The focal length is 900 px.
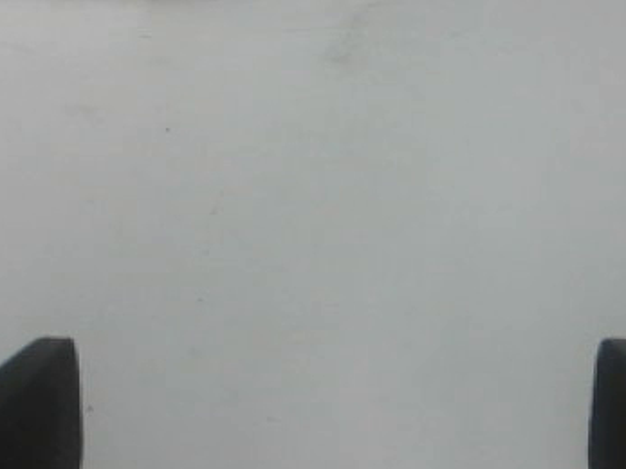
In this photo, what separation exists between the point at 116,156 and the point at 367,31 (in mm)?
159

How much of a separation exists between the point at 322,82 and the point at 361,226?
0.330 feet

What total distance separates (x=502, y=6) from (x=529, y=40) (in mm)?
32

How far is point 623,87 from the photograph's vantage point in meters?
0.47

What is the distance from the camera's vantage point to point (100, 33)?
0.51 m

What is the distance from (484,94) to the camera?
474 mm

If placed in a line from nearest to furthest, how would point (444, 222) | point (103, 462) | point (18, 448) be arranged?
point (18, 448) → point (103, 462) → point (444, 222)

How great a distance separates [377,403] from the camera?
0.37m

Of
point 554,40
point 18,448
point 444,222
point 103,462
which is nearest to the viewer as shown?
point 18,448

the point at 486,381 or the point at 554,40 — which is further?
the point at 554,40

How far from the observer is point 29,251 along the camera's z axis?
41.9 centimetres

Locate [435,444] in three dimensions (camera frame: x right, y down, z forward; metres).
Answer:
(0.048, 0.082, 0.359)

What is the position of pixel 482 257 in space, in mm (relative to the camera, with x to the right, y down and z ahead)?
(78, 10, 411)

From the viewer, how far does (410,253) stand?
413 mm

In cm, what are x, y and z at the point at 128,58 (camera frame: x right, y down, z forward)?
(-10.2, -9.8, 49.8)

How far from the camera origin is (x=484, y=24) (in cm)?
50.8

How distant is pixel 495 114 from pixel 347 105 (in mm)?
78

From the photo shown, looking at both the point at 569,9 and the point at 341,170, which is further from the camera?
the point at 569,9

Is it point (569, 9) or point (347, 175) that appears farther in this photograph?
point (569, 9)

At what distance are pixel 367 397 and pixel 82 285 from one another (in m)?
0.14

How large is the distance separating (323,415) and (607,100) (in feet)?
0.76

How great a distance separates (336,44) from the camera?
1.645 ft

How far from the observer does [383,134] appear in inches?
18.02
